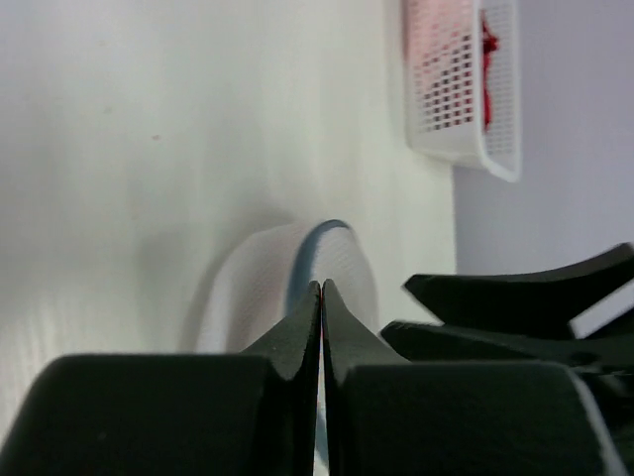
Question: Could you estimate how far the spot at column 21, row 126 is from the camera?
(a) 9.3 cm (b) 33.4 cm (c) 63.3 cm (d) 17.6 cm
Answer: (d)

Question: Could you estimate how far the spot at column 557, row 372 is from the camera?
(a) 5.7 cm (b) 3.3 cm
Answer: (b)

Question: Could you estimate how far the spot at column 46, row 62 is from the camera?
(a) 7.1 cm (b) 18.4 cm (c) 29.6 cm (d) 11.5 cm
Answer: (b)

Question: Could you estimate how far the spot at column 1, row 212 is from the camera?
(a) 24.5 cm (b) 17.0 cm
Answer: (b)

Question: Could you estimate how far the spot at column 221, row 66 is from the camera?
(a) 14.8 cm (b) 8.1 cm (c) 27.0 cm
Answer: (c)

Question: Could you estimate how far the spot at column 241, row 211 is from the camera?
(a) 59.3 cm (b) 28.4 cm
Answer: (b)

